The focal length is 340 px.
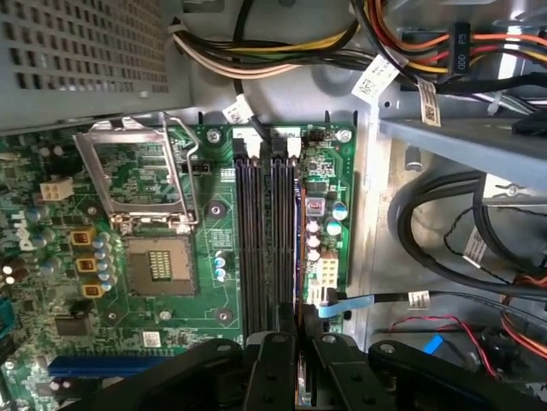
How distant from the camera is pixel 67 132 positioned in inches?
7.34

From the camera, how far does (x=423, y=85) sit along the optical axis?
0.15m

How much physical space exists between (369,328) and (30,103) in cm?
24.1

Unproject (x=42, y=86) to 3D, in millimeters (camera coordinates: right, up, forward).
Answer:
(-48, 25, 69)

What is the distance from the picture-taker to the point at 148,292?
0.22 meters

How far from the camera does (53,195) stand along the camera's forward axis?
185 mm

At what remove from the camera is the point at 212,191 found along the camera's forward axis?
0.20m

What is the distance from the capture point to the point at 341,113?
19.2 centimetres

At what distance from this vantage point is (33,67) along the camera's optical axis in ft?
0.22

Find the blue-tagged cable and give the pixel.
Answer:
(342, 304)

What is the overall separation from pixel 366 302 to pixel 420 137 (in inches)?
4.46

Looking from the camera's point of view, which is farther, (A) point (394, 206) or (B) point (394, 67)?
(A) point (394, 206)

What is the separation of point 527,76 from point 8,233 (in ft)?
1.01

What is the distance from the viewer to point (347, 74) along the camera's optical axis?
0.611ft

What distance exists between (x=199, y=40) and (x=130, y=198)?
0.319ft

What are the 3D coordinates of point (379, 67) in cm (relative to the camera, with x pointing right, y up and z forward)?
(4.7, 6.3, 15.0)

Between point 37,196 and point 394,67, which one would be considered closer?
point 394,67

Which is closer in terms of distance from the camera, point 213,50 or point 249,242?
point 213,50
